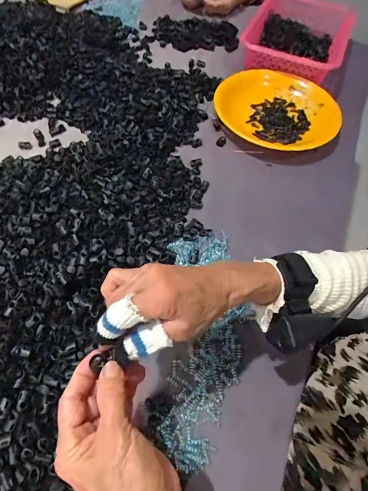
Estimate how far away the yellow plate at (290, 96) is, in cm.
62.3
